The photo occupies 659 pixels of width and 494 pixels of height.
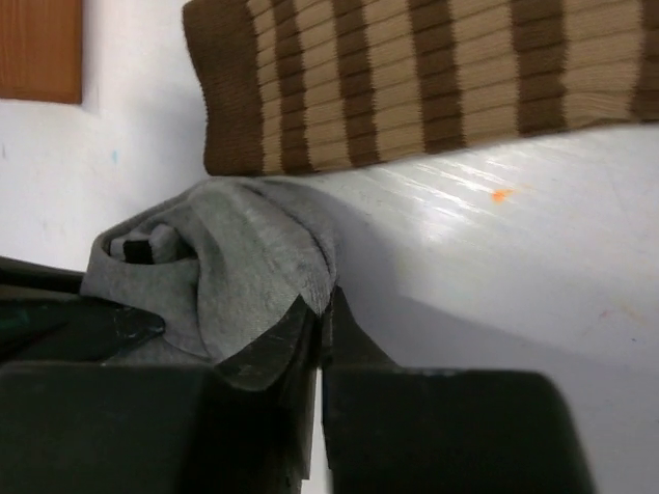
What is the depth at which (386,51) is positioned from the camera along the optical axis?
0.379 feet

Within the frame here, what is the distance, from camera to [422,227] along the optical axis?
12.7cm

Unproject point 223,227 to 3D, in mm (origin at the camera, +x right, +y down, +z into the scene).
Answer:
(-41, -8, 161)

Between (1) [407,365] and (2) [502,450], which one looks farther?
(1) [407,365]

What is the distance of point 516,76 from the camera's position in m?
0.096

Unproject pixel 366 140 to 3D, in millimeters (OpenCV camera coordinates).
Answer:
(11, -32, 124)

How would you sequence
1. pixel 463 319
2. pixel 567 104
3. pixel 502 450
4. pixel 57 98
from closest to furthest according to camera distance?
pixel 502 450 < pixel 567 104 < pixel 463 319 < pixel 57 98

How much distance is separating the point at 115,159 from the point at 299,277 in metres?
0.161

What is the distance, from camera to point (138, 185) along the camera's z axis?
221mm

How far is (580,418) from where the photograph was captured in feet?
0.359

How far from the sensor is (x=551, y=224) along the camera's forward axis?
0.105 metres

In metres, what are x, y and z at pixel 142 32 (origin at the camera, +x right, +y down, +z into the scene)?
(-0.090, -0.103, 0.195)

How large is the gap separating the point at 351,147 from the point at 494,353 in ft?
0.250

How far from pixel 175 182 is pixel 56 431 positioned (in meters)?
0.183

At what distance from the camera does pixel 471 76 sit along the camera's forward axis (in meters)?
0.102

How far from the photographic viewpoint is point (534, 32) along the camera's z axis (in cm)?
9.2

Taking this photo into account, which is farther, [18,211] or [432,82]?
[18,211]

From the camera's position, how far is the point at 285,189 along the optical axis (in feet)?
0.496

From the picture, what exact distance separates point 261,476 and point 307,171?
10.0 centimetres

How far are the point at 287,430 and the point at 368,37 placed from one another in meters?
0.106

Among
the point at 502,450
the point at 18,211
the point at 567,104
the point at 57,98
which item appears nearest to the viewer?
the point at 502,450

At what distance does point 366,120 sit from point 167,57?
0.118m

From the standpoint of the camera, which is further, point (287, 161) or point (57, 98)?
point (57, 98)
